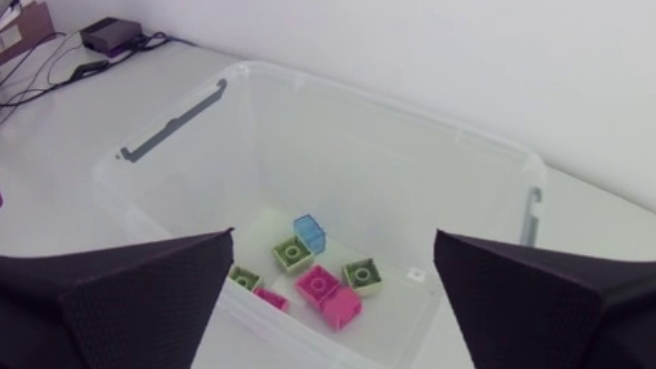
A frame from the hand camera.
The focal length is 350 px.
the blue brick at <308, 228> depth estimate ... 0.356 m
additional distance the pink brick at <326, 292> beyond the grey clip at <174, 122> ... 0.055 m
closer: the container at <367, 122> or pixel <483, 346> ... Pixel <483, 346>
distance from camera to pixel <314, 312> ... 0.323 m
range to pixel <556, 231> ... 0.378 m
